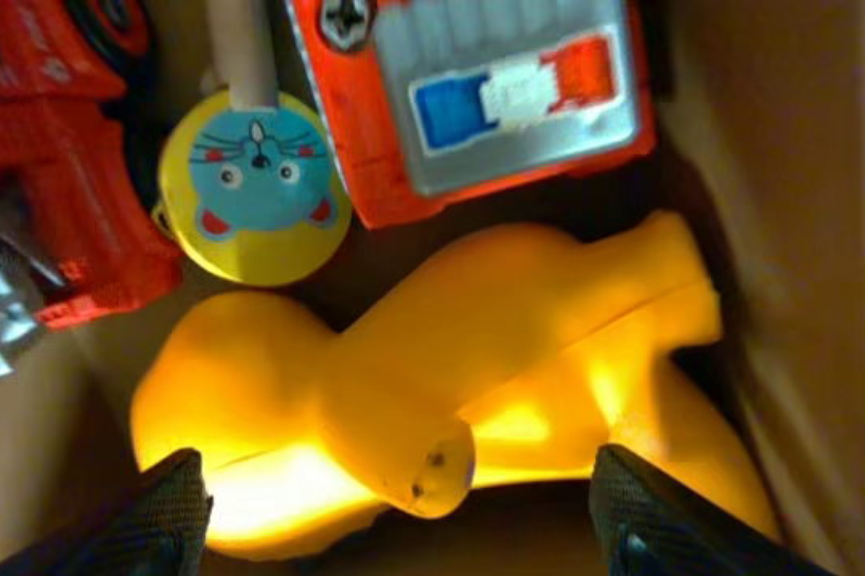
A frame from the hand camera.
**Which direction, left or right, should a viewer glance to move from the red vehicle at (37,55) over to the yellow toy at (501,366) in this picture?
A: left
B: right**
B

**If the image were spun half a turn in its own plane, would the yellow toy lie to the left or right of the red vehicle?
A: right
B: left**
B

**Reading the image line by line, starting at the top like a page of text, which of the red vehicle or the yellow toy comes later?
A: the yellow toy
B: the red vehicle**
A

